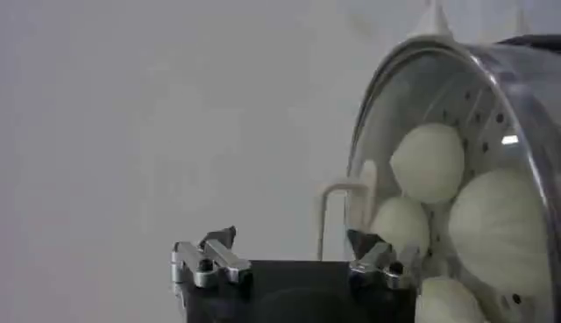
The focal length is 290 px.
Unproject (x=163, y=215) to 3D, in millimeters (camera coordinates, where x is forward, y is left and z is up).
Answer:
(551, 220, -102)

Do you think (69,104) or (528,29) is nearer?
(528,29)

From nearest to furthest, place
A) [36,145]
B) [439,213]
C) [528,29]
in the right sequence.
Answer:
[439,213] → [528,29] → [36,145]

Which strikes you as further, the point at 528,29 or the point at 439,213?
the point at 528,29

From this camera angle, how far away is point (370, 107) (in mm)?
298

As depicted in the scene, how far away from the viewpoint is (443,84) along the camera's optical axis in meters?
0.240

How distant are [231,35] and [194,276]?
1.760 ft

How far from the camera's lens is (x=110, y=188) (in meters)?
0.548

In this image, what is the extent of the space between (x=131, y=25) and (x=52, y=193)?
13.90 inches

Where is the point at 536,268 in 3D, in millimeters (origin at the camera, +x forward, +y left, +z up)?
(155, -138, -57)

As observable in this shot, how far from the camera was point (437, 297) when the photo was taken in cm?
23.5

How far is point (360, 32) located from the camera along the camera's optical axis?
57.6cm

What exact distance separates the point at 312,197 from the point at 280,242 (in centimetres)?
10.5

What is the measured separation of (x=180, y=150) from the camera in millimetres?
556

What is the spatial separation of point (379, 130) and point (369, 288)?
0.212 m

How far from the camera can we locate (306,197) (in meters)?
0.558

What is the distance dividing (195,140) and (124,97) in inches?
6.35

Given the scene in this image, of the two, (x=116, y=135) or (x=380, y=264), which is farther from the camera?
(x=116, y=135)

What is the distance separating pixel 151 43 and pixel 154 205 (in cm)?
31.5

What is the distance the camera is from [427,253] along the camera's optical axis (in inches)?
11.63

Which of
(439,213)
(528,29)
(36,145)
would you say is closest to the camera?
(439,213)

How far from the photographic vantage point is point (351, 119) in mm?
568

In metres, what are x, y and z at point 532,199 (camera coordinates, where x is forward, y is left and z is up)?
(0.155, -0.137, -0.020)
